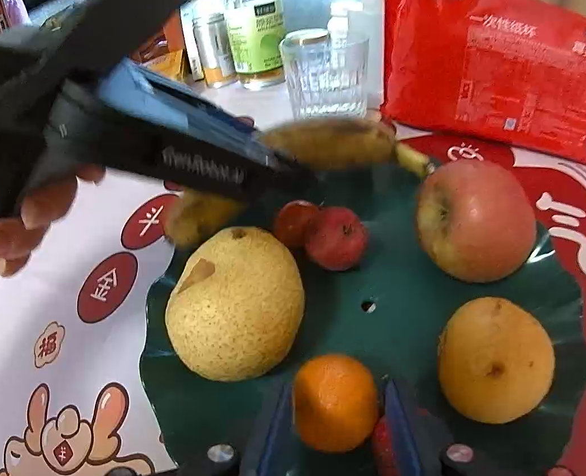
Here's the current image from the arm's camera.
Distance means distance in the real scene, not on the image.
(1) Estimate the distance that separates pixel (512, 191) and pixel (423, 263).
Solution: Just about 6.7 centimeters.
(2) For the log: distance between pixel (366, 254) and pixel (481, 410)?
Solution: Approximately 11.4 centimeters.
(3) Would you say pixel (366, 254) is behind pixel (250, 400), depth-wise, from the camera's view? Write 1 for yes and 0 for no.
Solution: 1
(4) depth of pixel (496, 53)
Solution: I'd say 21.4 centimeters.
(5) How far does pixel (423, 263) lie from the point of view of this shot?
Solution: I'd say 19.0 centimeters.
